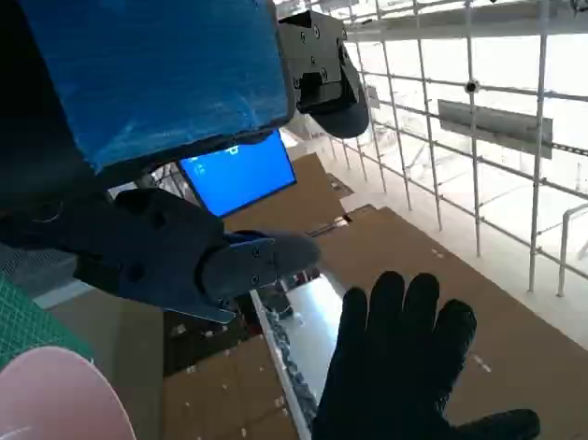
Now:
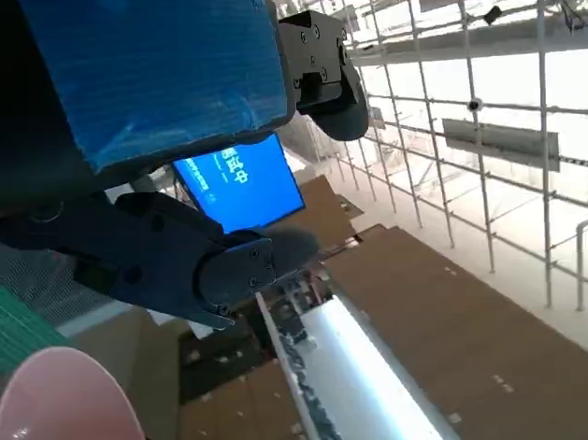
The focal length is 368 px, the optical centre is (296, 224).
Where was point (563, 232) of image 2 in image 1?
[549, 219]
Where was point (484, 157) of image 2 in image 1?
[478, 141]
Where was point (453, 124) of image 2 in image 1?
[449, 106]
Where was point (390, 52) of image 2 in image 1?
[389, 28]
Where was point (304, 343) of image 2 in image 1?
[289, 319]
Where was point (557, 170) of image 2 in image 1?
[549, 157]
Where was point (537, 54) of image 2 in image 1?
[538, 36]
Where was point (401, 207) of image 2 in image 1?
[391, 189]
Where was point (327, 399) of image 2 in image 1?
[310, 374]
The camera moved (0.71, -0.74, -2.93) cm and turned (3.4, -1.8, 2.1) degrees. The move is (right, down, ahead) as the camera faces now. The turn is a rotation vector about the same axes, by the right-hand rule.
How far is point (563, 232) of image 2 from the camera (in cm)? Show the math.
Same point in image 1: (549, 219)
Lens distortion: small
Corrected for the turn = (549, 219) rotated by (-3.4, 1.8, -2.1) degrees = (567, 231)
Parallax in x = 567 − 563 = 4 px, too small to triangulate
Depth ≈ 279.6 cm
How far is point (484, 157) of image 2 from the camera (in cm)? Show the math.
Same point in image 1: (478, 141)
Lens distortion: small
Corrected for the turn = (478, 141) rotated by (-3.4, 1.8, -2.1) degrees = (487, 156)
Parallax in x = 487 − 484 = 3 px, too small to triangulate
Depth ≈ 322.5 cm
